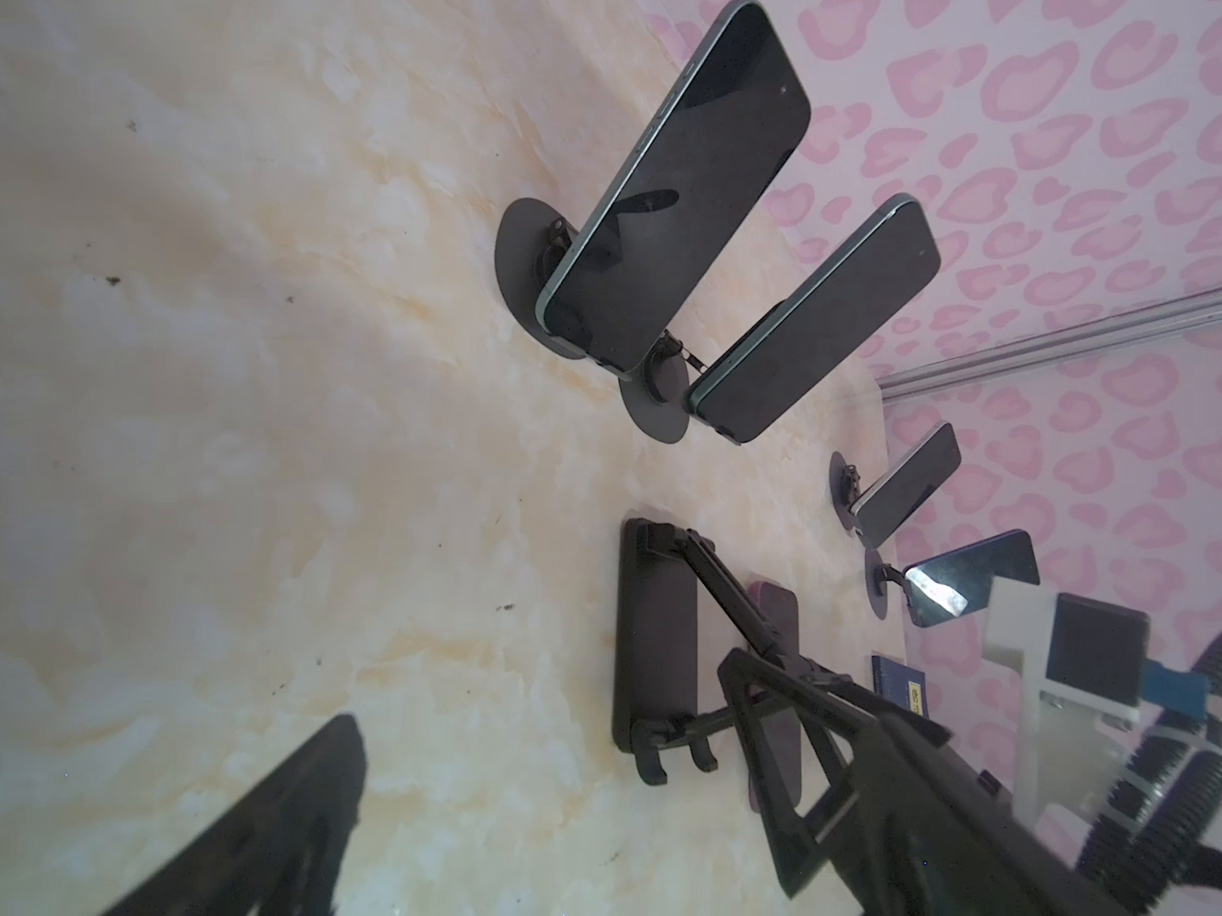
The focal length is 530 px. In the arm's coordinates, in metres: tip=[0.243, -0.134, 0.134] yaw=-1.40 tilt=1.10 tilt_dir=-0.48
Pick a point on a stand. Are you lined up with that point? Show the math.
Stand: at (737, 600)
Going straight down, the gripper lands at: (305, 701)
Gap right in the image ≈ 0.179 m
Gap up in the image ≈ 0.033 m
Image right, in the arm's axes = (cos(yaw), sin(yaw)) = (cos(-1.40), sin(-1.40)) = (0.170, -0.985)
Image up, in the arm's axes = (-sin(yaw), cos(yaw)) = (0.985, 0.170)
Move = gap right · image right + gap up · image up = 0.179 · (0.170, -0.985) + 0.033 · (0.985, 0.170) = (0.063, -0.171) m
New position = tip + move = (0.243, -0.134) + (0.063, -0.171) = (0.306, -0.305) m
Length of the move = √(0.063² + (-0.171)²) = 0.182 m
Lined up (within 0.02 m)? 0.182 ≥ 0.02, so no
